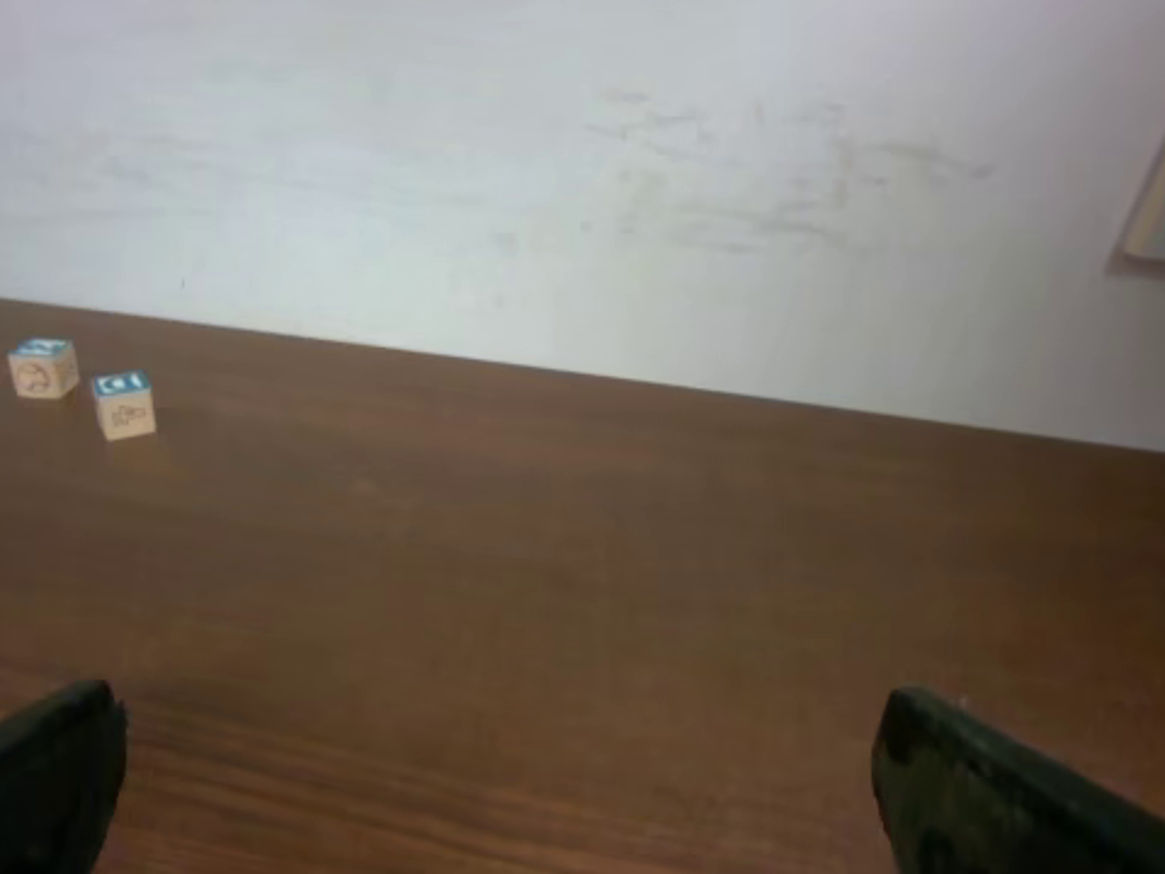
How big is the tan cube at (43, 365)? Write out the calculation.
Physical span ≈ 4.0 cm
Edge pixels: (38, 338), (50, 398)
Apparent span = sqrt((50 - 38)^2 + (398 - 338)^2) = 61 px
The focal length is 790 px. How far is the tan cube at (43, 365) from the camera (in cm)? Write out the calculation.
Depth = focal length * physical span / apparent span = 790 * 4.0 / 61 = 51.8 cm
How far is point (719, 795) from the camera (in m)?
0.291
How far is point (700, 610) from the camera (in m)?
0.383
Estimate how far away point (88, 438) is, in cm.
48.4
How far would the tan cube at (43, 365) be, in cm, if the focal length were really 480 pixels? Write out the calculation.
Depth = focal length * physical span / apparent span = 480 * 4.0 / 61 = 31.5 cm
